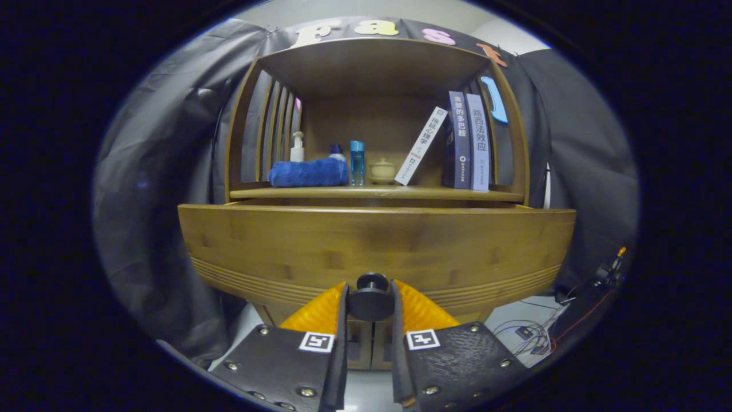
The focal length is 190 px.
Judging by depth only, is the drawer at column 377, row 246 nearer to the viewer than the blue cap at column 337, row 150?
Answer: Yes
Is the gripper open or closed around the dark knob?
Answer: The gripper's jaws are partly open, with one on each side of the knob.
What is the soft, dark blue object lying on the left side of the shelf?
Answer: It is a rolled or folded blue towel.
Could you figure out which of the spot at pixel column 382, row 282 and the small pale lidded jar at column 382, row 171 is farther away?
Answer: Comparing the small pale lidded jar at column 382, row 171 and the spot at pixel column 382, row 282, the more distant object is the small pale lidded jar at column 382, row 171.
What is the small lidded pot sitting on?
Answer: It is sitting on the wooden shelf.
